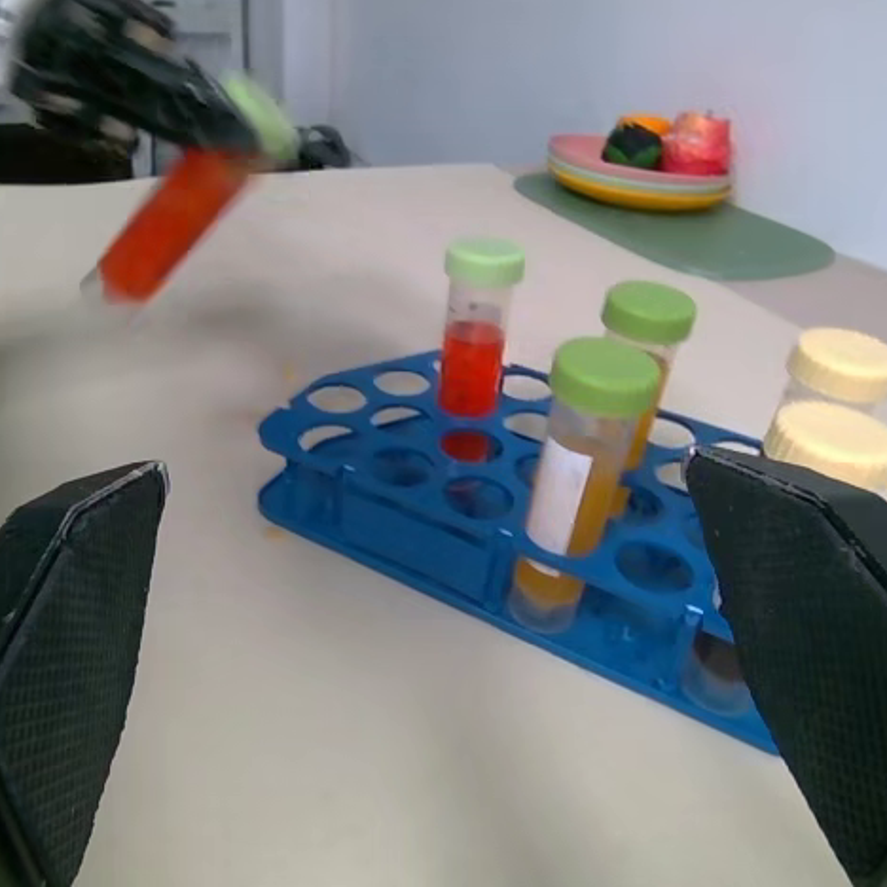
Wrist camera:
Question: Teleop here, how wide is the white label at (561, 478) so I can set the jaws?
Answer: Roughly 0.6 in.

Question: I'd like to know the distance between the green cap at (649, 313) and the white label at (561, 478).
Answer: Close to 3.0 in.

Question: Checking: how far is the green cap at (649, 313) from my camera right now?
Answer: The depth is 10.8 in.

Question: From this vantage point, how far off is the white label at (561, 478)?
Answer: The depth is 9.7 in.

